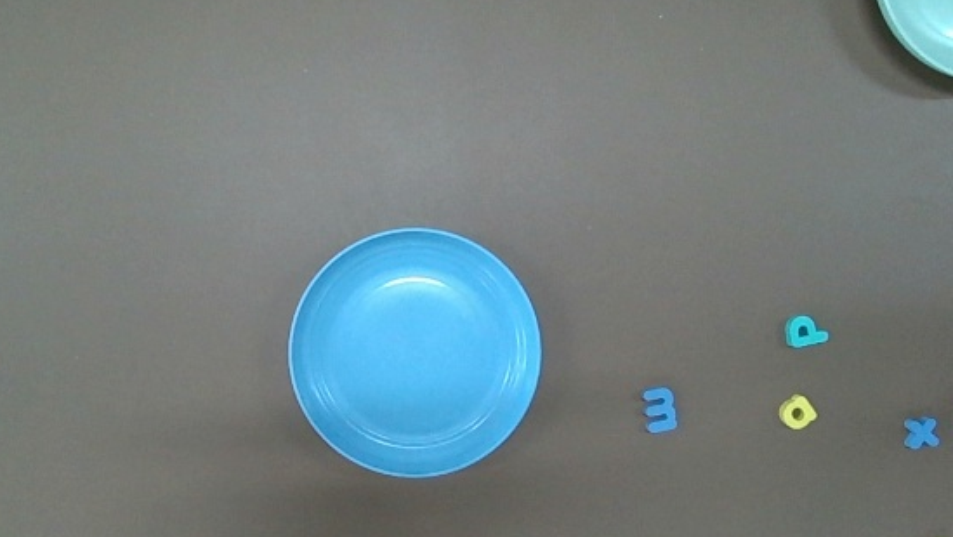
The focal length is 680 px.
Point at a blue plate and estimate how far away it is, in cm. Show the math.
Location: (415, 336)
Edge pixels: (289, 353), (540, 353)
Size in the image = 540 − 289 = 251 px
Physical size ≈ 19.9 cm
Depth = focal length × physical size ÷ size in the image = 680 × 19.9 ÷ 251 = 53.9 cm
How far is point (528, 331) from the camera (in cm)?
53.3
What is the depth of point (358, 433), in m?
0.547
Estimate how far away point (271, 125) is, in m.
0.540
